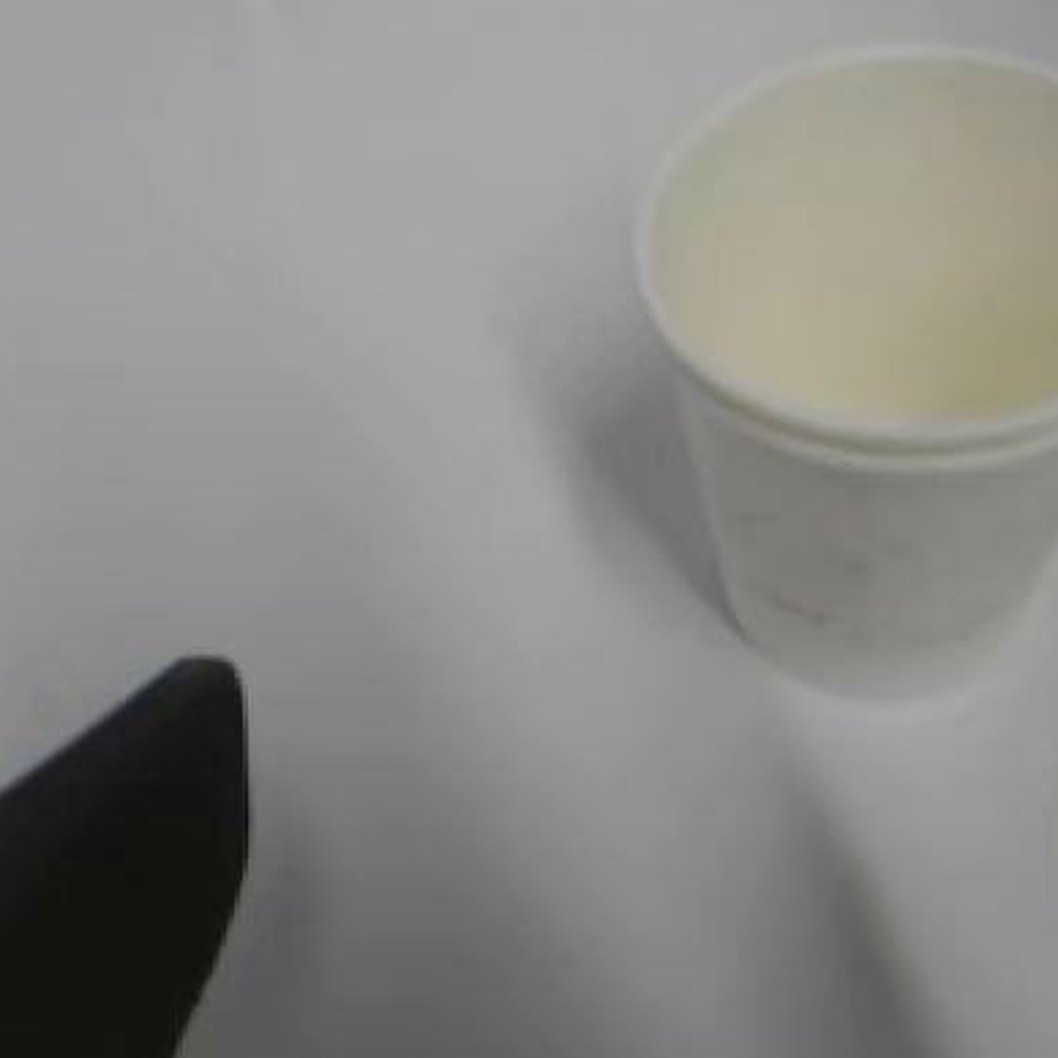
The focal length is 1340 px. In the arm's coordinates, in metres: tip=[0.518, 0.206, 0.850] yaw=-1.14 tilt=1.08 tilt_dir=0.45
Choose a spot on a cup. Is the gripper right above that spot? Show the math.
Cup: at (917, 260)
Spot straight below the gripper: (695, 1008)
Offset right in the picture ≈ 0.039 m
Offset up in the picture ≈ 0.101 m
Picture right, in the arm's axes = (cos(yaw), sin(yaw)) = (cos(-1.14), sin(-1.14)) = (0.418, -0.909)
Picture up, in the arm's axes = (-sin(yaw), cos(yaw)) = (0.909, 0.418)
Move = offset right × picture right + offset up × picture up = 0.039 × (0.418, -0.909) + 0.101 × (0.909, 0.418) = (0.108, 0.007) m
Goal = tip + move = (0.518, 0.206) + (0.108, 0.007) = (0.626, 0.213) m
Length of the move = √(0.108² + 0.007²) = 0.108 m
Lined up (within 0.02 m)? 0.108 ≥ 0.02, so no
